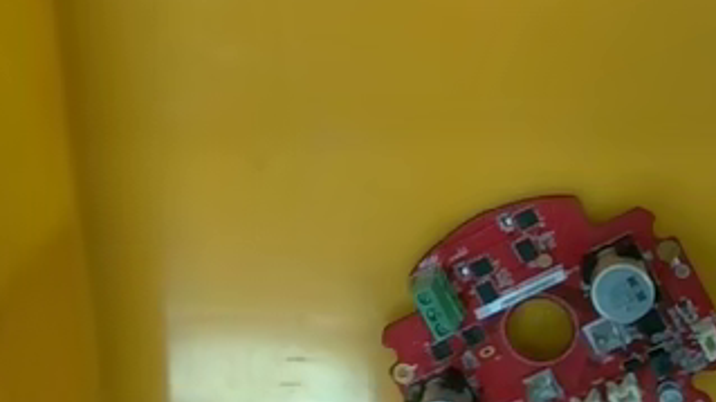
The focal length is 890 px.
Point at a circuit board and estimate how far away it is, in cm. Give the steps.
Location: (640, 329)
Endpoints: (401, 395), (706, 293)
Size in pixels = √((706 - 401)² + (395 - 293)²) = 322 px
Physical size ≈ 9.0 cm
Depth = focal length · physical size / size in pixels = 890 · 9.0 / 322 = 24.9 cm
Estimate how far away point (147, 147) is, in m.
0.251
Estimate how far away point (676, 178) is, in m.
0.242
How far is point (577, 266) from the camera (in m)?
0.244
